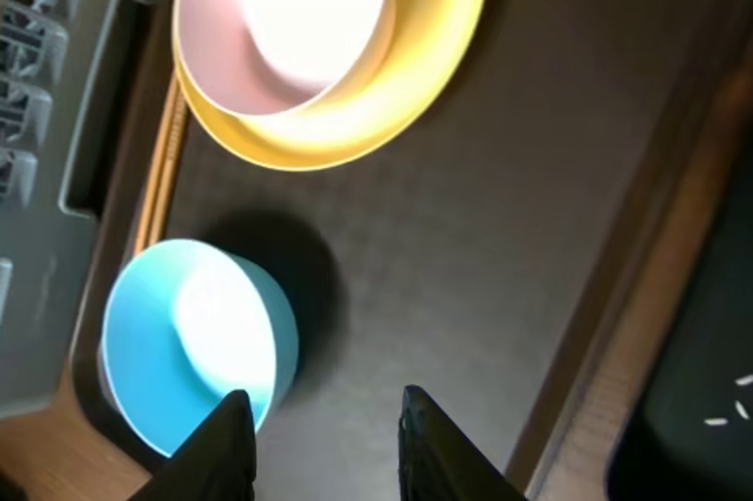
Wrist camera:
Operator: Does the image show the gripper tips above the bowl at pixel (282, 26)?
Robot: no
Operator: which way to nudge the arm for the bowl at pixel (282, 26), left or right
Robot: left
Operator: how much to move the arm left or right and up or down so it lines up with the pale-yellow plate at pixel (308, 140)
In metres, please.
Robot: left by 0.006 m, up by 0.003 m
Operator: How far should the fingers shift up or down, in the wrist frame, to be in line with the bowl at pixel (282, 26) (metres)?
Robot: up by 0.061 m
